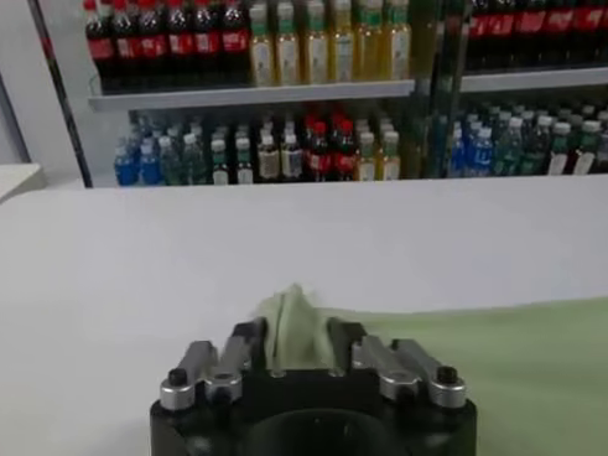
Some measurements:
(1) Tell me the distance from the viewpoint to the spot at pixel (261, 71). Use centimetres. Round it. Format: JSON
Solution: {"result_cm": 104}
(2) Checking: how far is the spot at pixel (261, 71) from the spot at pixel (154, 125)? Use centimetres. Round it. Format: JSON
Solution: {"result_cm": 34}
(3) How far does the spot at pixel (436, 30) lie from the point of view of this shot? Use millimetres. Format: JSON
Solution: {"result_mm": 977}
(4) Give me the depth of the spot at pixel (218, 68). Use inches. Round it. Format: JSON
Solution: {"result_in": 40}
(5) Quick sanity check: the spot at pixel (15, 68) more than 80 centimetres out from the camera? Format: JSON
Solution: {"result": true}
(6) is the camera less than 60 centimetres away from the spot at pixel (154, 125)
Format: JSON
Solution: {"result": false}
